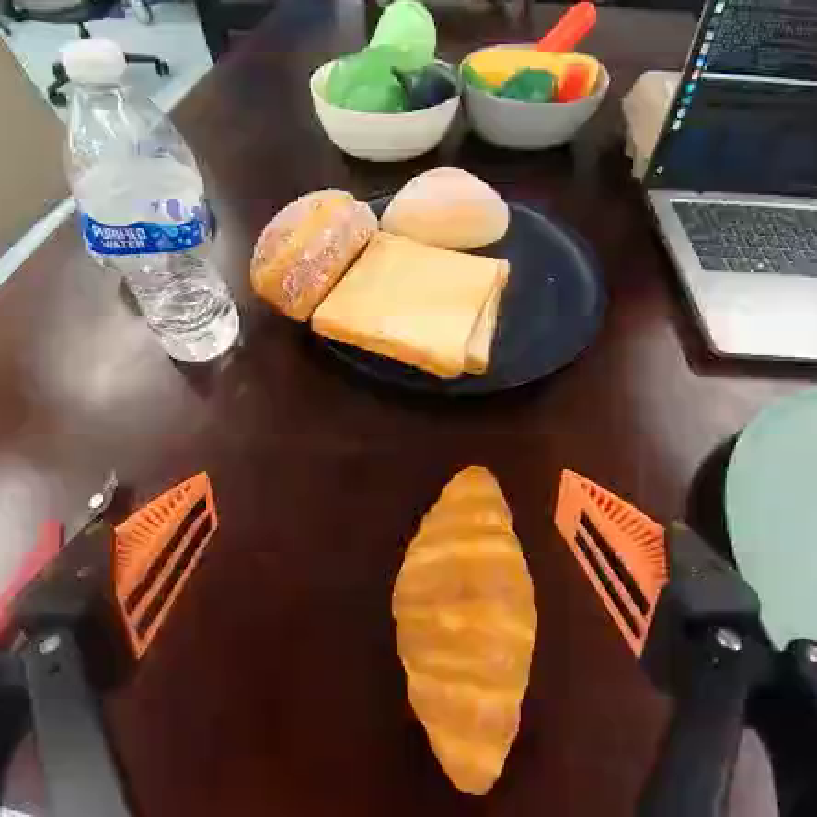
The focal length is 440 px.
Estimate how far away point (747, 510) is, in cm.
24.5
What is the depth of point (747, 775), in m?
0.187
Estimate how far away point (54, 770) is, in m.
0.079
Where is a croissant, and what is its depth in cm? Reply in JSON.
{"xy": [464, 600], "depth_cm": 19.2}
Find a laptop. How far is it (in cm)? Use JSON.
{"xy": [803, 168], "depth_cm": 40.9}
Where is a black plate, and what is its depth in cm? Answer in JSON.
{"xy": [554, 297], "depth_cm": 36.1}
